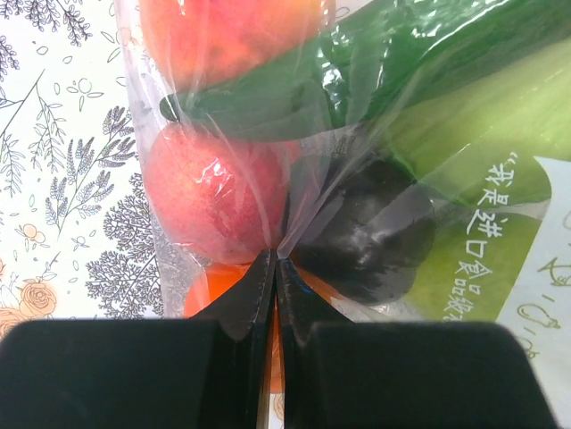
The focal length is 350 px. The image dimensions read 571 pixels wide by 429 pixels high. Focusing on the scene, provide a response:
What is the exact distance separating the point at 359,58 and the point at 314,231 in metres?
0.084

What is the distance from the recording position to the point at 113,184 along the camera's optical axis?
0.214 meters

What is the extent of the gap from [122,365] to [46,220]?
241mm

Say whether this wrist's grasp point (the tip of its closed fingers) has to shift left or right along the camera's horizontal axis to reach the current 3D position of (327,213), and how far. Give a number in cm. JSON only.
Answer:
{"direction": "right", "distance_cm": 2.2}

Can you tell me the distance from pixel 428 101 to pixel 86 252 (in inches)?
8.79

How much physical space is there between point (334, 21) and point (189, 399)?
17.2cm

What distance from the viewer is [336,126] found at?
0.168m

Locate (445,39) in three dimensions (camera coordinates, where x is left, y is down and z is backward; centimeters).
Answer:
(-7.4, -7.9, -15.4)

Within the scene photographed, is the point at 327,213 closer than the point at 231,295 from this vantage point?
No

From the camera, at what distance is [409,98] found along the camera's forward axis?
0.530 feet

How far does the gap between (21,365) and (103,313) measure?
24.3 cm

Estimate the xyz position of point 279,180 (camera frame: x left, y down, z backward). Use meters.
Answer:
(-0.001, -0.016, -0.153)

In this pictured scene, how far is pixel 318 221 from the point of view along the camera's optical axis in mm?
148

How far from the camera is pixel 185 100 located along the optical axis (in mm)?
167

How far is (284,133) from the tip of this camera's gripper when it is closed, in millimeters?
59

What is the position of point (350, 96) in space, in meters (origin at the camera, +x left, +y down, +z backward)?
(-0.034, -0.058, -0.165)

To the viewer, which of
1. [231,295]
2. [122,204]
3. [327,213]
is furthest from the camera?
[122,204]

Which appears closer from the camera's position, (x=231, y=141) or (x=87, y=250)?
(x=231, y=141)

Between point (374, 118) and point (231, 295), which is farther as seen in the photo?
point (374, 118)

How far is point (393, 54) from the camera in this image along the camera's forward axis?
159 millimetres

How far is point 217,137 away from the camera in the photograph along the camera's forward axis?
152mm

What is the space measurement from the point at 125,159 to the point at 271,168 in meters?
0.106

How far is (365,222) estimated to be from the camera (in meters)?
0.142

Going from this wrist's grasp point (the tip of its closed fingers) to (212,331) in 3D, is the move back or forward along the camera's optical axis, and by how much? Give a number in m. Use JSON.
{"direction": "back", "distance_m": 0.117}

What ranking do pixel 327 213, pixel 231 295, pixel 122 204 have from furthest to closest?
pixel 122 204 → pixel 327 213 → pixel 231 295

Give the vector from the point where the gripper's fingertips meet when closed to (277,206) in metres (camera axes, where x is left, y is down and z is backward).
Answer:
(-0.001, -0.023, -0.001)

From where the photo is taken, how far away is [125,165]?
0.210m
